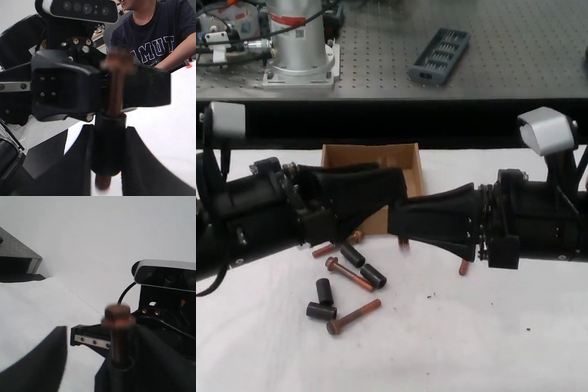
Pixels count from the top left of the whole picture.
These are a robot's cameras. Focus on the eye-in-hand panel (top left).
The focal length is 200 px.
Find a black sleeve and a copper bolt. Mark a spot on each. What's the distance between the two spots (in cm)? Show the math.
Black sleeve: at (108, 143), depth: about 10.5 cm
Copper bolt: at (116, 90), depth: about 10.2 cm
Offset across the image: about 2.8 cm
Depth offset = 10.5 - 10.2 = 0.3 cm
Distance = sqrt(offset across the image^2 + depth offset^2) = sqrt(2.8^2 + 0.3^2) = 2.8 cm
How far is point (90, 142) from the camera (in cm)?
9.8
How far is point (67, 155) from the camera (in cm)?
8.4
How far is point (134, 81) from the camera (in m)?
0.113
